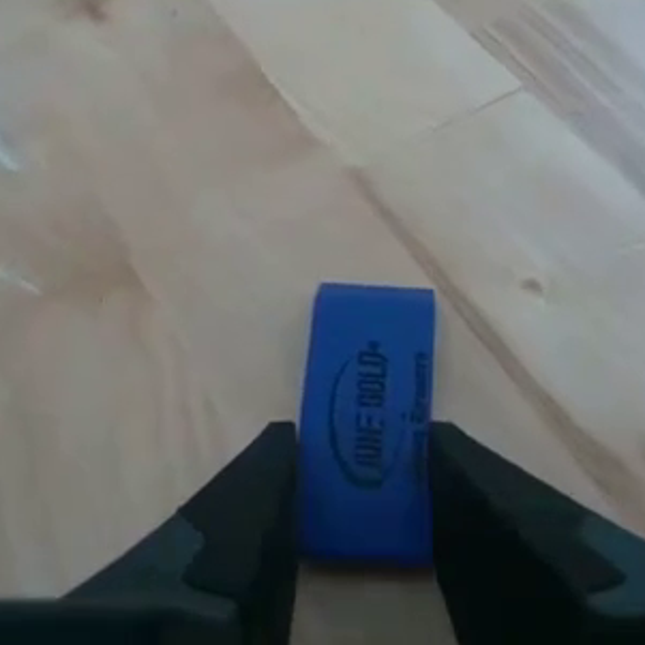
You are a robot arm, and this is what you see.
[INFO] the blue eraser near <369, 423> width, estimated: 2cm
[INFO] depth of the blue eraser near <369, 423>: 10cm
